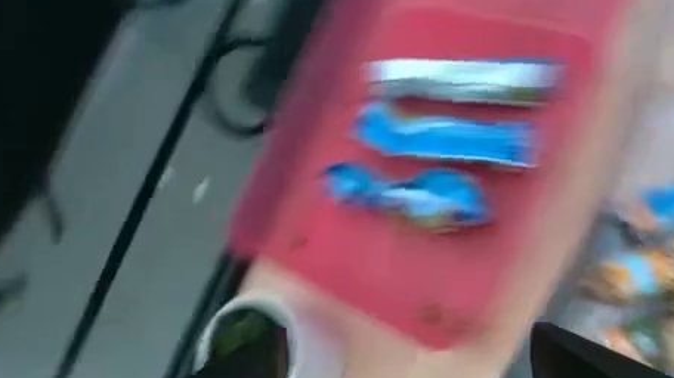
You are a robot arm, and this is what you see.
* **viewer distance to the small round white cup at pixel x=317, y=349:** 12in
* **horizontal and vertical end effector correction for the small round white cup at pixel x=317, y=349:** 2in to the left; 4in down
